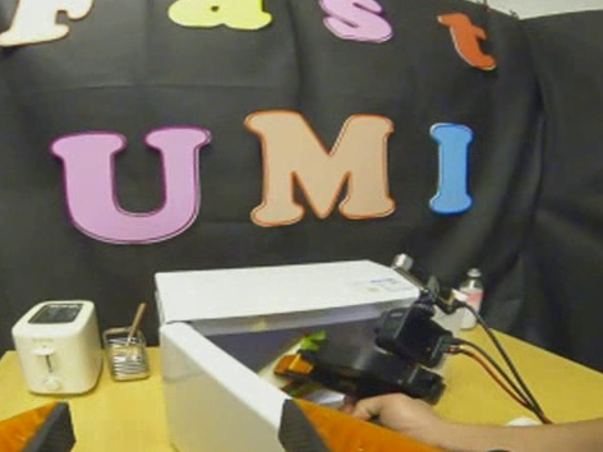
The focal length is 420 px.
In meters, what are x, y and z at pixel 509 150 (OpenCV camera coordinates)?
(0.625, -0.253, 1.068)

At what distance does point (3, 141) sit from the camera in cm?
61.8

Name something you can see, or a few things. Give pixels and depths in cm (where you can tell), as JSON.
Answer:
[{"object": "white toaster", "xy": [56, 346], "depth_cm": 52.9}, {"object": "small glass jar", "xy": [127, 353]}, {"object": "small bottle", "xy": [474, 287], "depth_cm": 91.9}, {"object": "white microwave", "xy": [279, 295]}]

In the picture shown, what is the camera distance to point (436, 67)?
3.217 feet

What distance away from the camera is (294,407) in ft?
0.456

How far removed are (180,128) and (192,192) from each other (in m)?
0.148

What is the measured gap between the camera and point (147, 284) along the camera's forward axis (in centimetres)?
77.6

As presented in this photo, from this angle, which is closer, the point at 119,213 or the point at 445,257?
the point at 119,213

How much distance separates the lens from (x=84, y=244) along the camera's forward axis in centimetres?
71.5

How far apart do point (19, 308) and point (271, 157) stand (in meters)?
0.642

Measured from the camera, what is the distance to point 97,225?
719 mm

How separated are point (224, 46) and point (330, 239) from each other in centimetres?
52.3

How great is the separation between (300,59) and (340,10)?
20.4 centimetres

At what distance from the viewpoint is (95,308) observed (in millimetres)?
686

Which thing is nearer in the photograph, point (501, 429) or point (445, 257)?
point (501, 429)

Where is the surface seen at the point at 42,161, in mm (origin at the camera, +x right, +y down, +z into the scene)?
(-484, -154, 658)

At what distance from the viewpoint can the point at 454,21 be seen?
0.997 metres

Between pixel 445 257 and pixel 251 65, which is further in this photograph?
pixel 445 257
